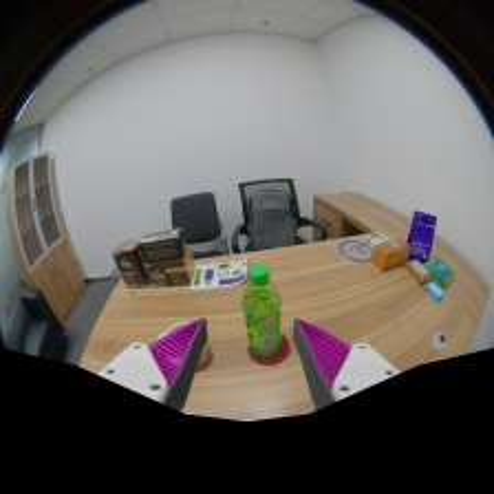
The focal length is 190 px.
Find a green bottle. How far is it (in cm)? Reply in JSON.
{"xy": [263, 314], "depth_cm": 27.5}
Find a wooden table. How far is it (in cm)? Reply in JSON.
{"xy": [331, 287], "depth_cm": 50.1}
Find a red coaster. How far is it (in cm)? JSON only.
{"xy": [276, 358], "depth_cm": 33.2}
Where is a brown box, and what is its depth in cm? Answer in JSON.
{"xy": [391, 256], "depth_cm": 48.9}
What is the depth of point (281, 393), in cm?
26.2
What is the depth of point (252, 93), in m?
1.352
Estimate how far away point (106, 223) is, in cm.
171.9
